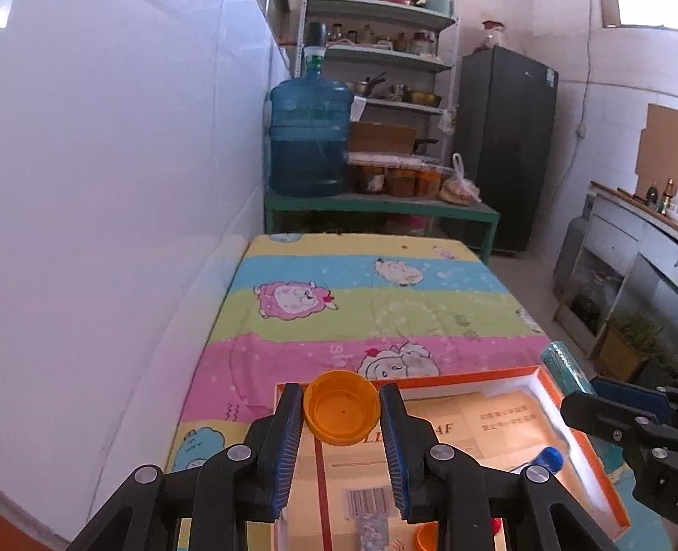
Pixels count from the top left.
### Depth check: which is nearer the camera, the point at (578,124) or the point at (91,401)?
point at (91,401)

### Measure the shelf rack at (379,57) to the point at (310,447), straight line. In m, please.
2.219

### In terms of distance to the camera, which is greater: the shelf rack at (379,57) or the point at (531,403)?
shelf rack at (379,57)

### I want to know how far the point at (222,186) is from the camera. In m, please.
0.476

